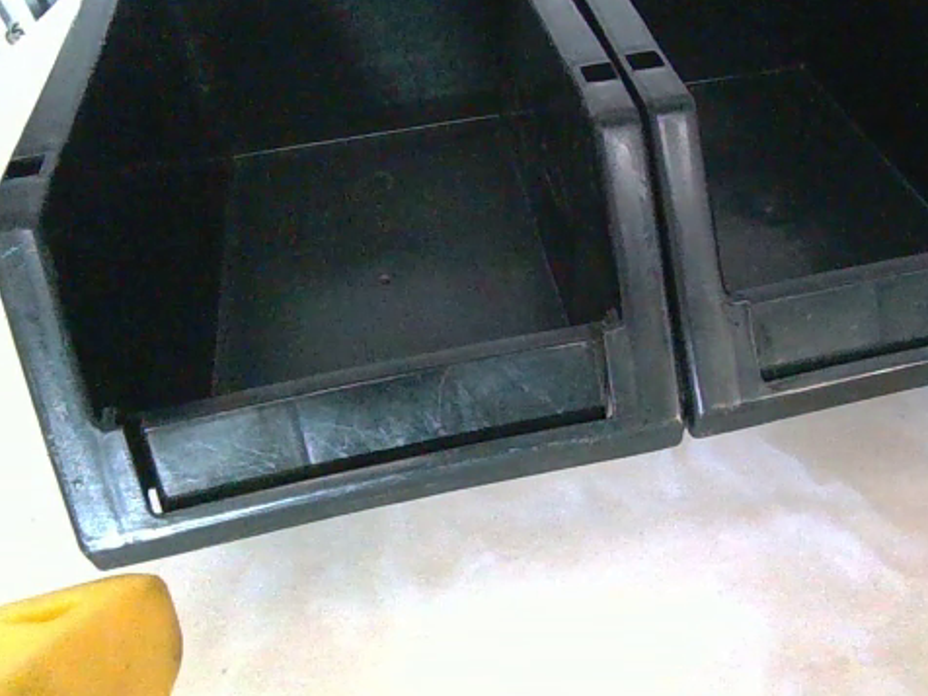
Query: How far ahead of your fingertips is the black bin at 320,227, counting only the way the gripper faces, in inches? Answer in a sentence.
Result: The black bin at 320,227 lies ahead of the gripper tips, along the gripper axis, by 6.7in.
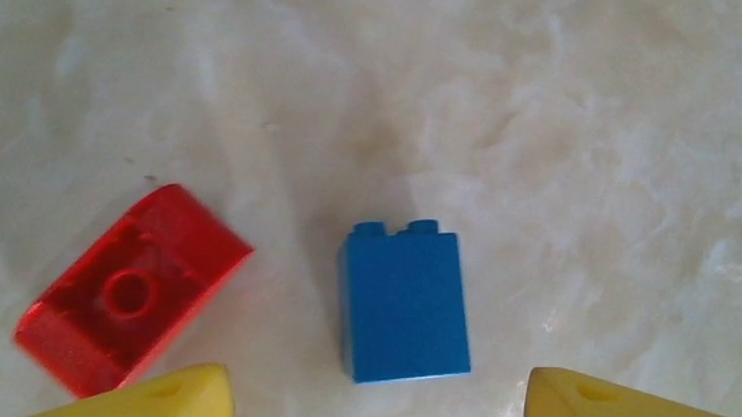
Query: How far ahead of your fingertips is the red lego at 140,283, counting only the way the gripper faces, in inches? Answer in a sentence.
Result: The red lego at 140,283 lies ahead of the gripper tips, along the gripper axis, by 2.0in.
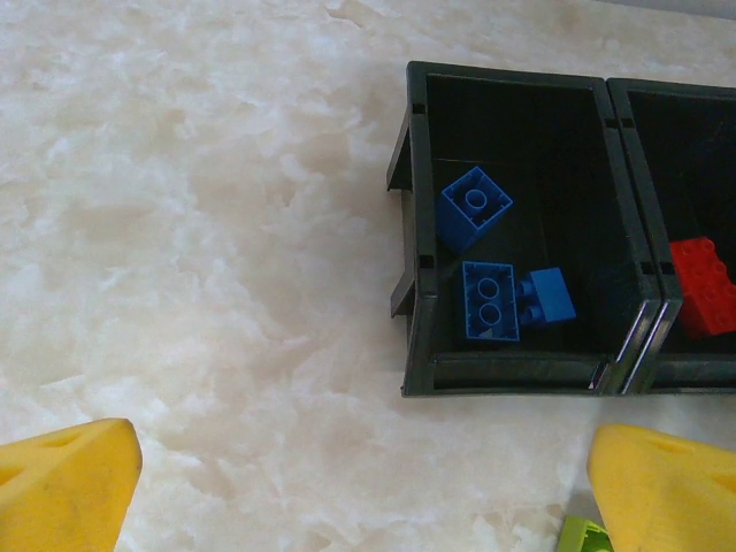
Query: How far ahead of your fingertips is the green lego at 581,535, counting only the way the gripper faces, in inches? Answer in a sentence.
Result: The green lego at 581,535 lies ahead of the gripper tips, along the gripper axis, by 3.2in.
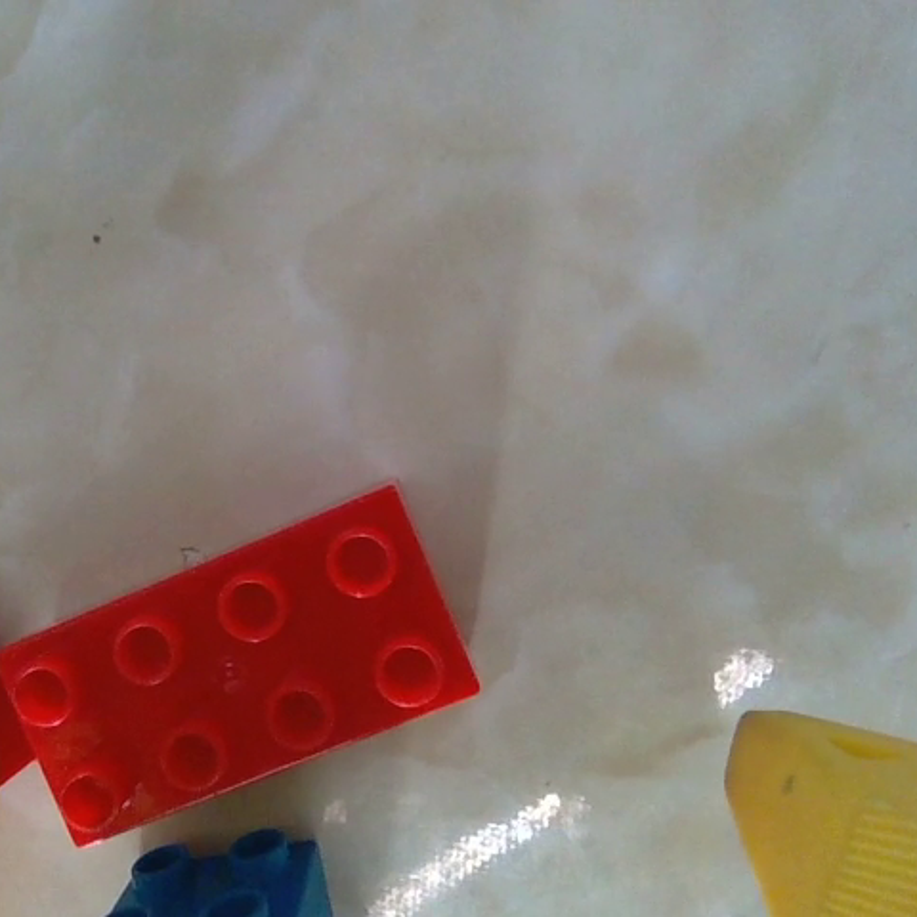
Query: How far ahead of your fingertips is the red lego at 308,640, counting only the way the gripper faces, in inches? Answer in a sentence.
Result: The red lego at 308,640 lies ahead of the gripper tips, along the gripper axis, by 0.5in.
